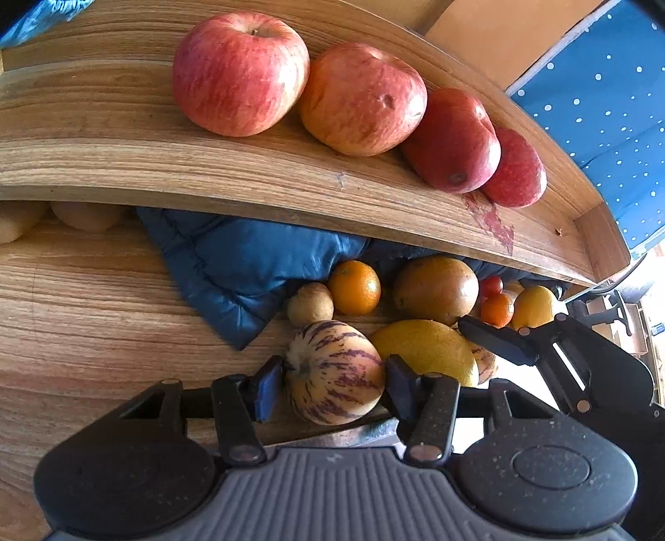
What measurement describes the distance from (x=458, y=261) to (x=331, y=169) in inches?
4.41

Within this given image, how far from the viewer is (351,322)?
20.2 centimetres

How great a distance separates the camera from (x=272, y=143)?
0.140m

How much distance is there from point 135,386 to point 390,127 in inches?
7.11

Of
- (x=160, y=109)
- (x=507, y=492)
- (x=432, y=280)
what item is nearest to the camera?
(x=507, y=492)

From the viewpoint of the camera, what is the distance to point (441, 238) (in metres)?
0.174

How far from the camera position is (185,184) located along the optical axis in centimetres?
11.2

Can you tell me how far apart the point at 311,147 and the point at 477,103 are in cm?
11.1

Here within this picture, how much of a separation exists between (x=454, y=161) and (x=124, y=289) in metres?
0.200

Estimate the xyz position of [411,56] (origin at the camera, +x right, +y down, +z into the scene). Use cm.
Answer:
(4.9, -15.0, 15.4)

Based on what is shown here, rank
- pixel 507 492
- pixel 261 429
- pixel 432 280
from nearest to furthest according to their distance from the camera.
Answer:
1. pixel 507 492
2. pixel 261 429
3. pixel 432 280

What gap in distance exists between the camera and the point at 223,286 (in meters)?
0.151

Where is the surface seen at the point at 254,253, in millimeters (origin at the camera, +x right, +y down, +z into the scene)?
(-39, -17, 145)

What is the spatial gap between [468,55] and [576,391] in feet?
0.746

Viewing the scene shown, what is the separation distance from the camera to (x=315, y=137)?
14.8 cm

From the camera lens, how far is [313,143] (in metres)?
0.153

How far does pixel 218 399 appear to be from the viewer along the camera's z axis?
84mm

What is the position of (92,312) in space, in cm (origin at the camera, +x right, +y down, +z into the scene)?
(-13.1, 1.3, 12.8)

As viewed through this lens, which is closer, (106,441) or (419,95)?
(106,441)

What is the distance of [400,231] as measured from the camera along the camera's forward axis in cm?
16.1

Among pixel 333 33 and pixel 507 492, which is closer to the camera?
pixel 507 492

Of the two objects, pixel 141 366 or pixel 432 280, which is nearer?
pixel 141 366

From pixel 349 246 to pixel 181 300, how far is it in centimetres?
9.9
